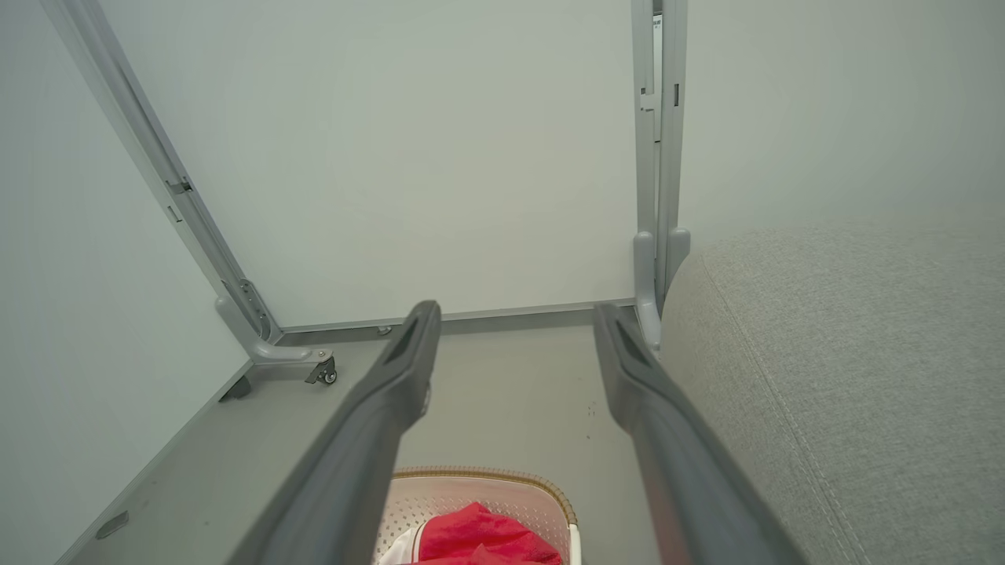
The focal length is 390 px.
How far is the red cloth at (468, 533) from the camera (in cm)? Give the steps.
True span ≈ 14.9 cm
Opposite edges: (422, 533), (535, 533)
Span in pixels = 535 - 422 = 113 px
Distance = focal length · true span / span in pixels = 390 · 14.9 / 113 = 51.4 cm
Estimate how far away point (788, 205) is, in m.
0.708
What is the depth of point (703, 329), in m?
0.408
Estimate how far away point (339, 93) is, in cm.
71.2
